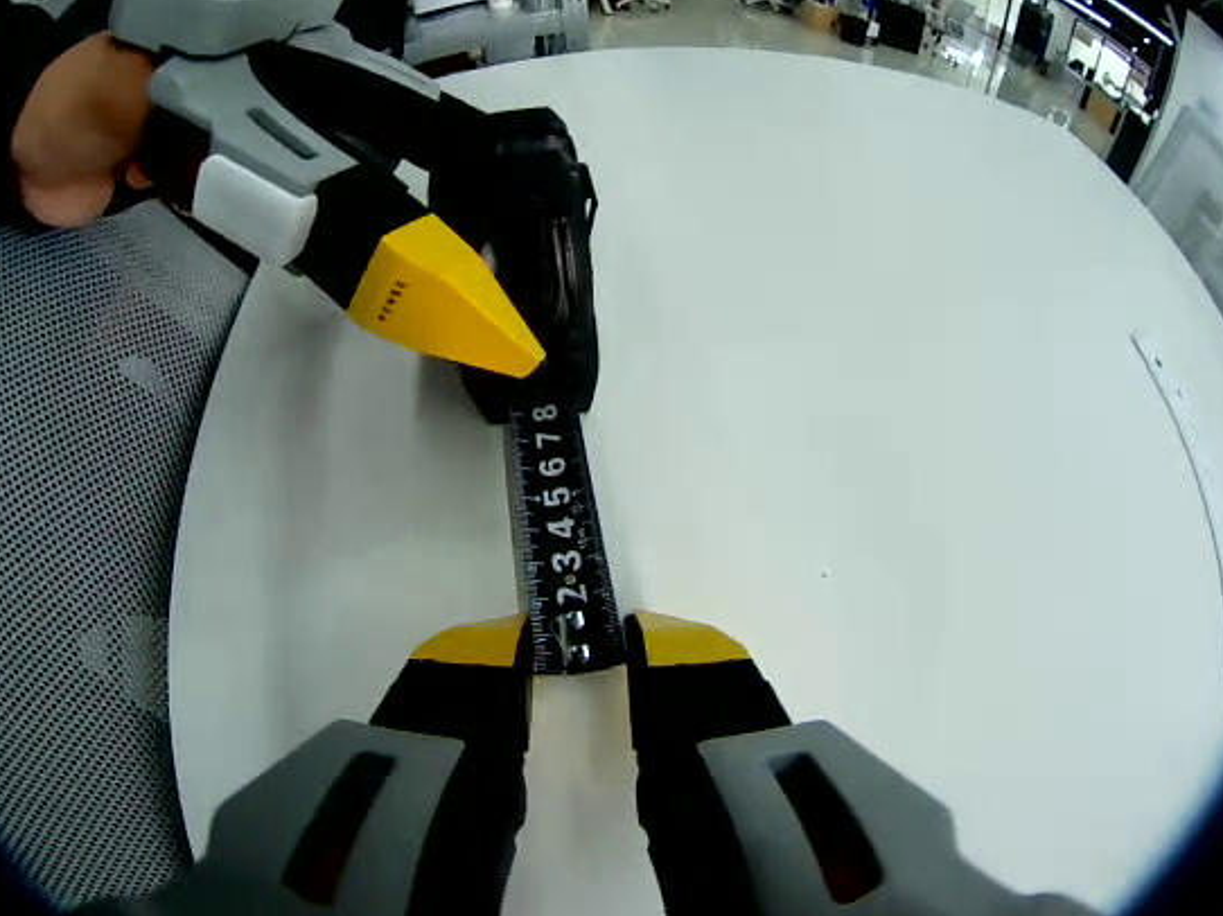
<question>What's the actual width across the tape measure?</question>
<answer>approx. 0.9in</answer>
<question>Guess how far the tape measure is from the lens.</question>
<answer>approx. 4.1in</answer>
